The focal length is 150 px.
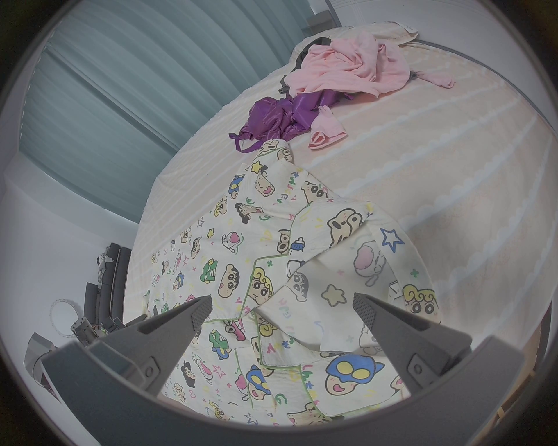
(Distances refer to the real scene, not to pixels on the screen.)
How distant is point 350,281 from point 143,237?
3.168 feet

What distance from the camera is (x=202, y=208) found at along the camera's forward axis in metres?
0.37

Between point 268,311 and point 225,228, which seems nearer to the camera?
point 268,311

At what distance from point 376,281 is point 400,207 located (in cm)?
9.0

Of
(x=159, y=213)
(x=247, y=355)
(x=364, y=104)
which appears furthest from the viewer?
(x=159, y=213)

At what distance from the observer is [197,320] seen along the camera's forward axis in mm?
71

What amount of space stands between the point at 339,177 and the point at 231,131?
49.5 centimetres

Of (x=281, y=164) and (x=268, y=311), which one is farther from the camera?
(x=281, y=164)

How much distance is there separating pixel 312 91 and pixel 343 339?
1.287 feet

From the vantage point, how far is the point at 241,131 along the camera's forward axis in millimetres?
383

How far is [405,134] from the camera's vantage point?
16.9 centimetres

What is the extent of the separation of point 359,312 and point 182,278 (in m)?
0.35

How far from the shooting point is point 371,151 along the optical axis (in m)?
0.19

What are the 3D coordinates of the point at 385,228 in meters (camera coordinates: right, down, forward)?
(0.115, 0.006, 0.142)

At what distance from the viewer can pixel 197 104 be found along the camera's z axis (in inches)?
38.38

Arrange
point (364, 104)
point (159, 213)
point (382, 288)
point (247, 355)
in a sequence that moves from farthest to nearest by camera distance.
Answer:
1. point (159, 213)
2. point (364, 104)
3. point (247, 355)
4. point (382, 288)

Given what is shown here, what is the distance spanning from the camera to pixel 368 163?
18.7 cm

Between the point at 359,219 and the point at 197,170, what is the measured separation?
1.895 feet

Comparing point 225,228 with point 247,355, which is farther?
point 225,228

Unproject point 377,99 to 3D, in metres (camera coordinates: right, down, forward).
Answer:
(0.206, -0.257, 0.220)

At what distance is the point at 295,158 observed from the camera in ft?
0.86

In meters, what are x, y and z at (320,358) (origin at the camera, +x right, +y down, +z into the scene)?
(0.042, 0.133, 0.114)

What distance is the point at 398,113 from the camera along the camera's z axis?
0.607 ft
